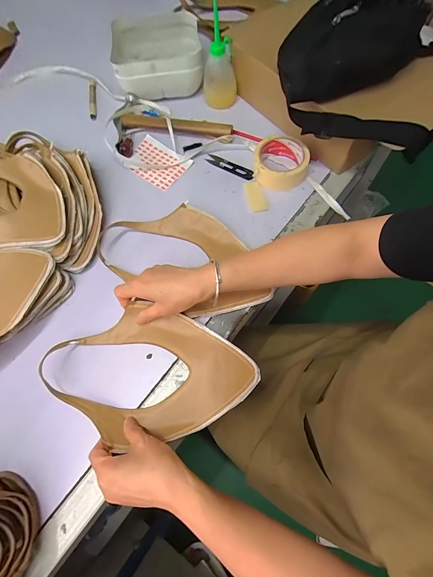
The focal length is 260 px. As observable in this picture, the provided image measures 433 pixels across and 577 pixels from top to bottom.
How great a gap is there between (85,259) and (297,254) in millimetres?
331

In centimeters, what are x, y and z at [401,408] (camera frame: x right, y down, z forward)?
(17.7, 11.6, 22.8)

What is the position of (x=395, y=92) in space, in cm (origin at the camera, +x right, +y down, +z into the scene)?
(31.1, -33.0, 47.3)

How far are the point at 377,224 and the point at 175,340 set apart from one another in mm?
306

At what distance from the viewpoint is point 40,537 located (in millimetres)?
296

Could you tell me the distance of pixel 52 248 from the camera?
0.426 metres

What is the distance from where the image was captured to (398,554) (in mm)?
182

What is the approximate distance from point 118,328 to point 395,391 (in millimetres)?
361

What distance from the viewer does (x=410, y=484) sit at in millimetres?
195

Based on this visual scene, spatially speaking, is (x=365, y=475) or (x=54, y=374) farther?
(x=54, y=374)

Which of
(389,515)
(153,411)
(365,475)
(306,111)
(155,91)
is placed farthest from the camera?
(155,91)

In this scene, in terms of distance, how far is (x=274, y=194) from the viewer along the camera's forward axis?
1.619 feet

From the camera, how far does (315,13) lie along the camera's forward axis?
471 mm

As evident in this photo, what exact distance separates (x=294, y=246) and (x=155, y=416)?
28.9cm

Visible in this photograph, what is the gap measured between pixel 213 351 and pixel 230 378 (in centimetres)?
4.5

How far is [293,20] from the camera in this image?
28.44 inches

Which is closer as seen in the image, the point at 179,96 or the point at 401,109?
the point at 401,109

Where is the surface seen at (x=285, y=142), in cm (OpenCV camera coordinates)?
(13.1, -26.2, 51.0)

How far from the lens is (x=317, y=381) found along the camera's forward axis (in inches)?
16.65

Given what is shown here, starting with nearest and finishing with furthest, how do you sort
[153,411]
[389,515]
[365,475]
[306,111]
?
1. [389,515]
2. [365,475]
3. [153,411]
4. [306,111]

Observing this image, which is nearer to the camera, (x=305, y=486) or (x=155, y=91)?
(x=305, y=486)

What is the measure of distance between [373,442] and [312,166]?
1.537 ft

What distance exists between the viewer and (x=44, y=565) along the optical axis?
277 millimetres
